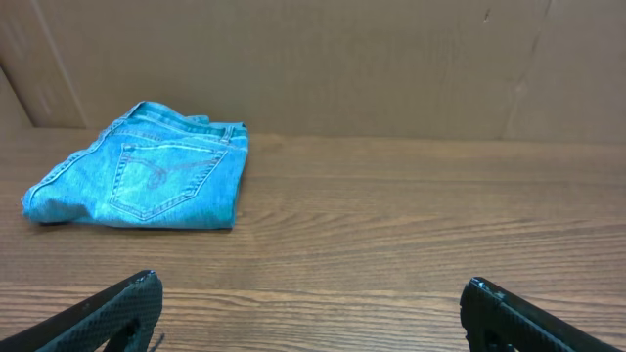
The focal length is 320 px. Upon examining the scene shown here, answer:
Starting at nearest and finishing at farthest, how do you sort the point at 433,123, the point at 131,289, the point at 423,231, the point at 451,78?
the point at 131,289, the point at 423,231, the point at 451,78, the point at 433,123

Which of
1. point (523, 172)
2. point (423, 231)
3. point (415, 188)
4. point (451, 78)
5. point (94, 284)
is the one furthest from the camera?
point (451, 78)

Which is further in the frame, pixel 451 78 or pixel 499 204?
pixel 451 78

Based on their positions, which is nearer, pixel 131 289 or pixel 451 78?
pixel 131 289

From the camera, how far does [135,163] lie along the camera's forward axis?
414 mm

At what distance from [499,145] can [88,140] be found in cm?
77.0

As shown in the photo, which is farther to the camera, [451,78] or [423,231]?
[451,78]

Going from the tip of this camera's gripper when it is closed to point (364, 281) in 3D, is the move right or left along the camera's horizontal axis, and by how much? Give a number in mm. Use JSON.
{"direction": "right", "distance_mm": 50}

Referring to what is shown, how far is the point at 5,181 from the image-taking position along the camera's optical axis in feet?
1.49

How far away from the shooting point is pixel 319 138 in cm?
61.3

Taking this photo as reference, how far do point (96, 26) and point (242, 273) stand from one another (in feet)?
1.61

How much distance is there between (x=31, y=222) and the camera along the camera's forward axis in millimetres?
377

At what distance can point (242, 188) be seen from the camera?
17.89 inches

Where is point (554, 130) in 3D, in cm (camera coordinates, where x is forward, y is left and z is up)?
(62.1, -47.3, 9.2)

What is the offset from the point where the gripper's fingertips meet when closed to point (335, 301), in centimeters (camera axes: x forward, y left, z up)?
(19.6, -2.0, -8.1)

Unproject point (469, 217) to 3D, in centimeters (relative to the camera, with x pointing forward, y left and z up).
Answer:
(40.7, -19.9, -5.2)

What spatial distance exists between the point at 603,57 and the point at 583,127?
13.4 centimetres

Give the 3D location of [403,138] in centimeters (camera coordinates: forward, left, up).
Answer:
(62.3, -17.4, 7.6)

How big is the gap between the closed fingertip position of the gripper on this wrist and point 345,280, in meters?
0.23

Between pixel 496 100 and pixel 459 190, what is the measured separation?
0.790 ft

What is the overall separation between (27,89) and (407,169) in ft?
2.29

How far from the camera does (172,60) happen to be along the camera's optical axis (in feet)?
1.80

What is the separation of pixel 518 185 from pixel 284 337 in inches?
16.44

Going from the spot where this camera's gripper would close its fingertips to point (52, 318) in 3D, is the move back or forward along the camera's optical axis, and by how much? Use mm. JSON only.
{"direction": "back", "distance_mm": 32}

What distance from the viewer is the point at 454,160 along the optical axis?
1.785 ft

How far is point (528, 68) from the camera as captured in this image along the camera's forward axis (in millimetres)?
557

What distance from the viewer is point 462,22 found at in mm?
516
